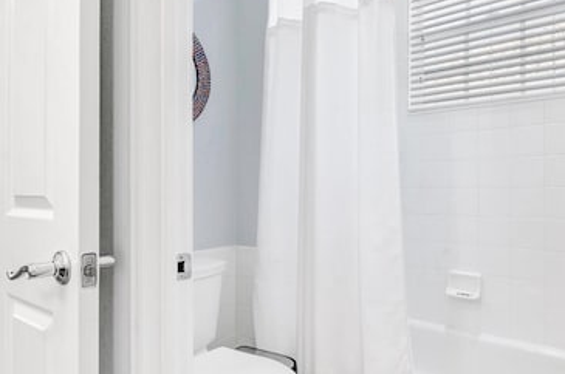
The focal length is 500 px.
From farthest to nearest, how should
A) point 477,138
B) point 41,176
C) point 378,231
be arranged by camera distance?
point 477,138 > point 378,231 > point 41,176

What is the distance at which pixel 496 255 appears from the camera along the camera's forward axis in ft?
6.63

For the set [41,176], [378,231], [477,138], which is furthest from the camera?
[477,138]

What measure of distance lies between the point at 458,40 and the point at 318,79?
73cm

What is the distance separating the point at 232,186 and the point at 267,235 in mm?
408

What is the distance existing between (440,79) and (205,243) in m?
1.28

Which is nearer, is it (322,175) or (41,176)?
(41,176)

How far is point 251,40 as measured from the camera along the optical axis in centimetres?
237

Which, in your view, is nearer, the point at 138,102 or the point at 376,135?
the point at 138,102

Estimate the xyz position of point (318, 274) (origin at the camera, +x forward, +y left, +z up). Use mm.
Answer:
(1854, -136, -331)

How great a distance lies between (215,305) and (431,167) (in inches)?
44.3

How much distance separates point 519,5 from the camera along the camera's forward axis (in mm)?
1988

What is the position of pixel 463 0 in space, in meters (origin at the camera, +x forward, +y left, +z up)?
(2.13, -0.78, 0.80)

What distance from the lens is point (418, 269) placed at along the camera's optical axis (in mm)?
2248

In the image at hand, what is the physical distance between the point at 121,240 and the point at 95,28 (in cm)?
39

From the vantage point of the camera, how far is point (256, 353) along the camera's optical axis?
6.84 ft

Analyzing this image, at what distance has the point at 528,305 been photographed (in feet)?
6.33

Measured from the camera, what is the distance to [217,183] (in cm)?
229

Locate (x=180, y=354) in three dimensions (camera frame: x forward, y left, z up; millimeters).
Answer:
(974, 199, -331)

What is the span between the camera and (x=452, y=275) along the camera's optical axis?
213 cm

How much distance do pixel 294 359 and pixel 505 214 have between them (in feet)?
3.43

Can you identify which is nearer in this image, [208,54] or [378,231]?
[378,231]

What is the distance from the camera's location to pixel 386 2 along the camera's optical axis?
1.82m
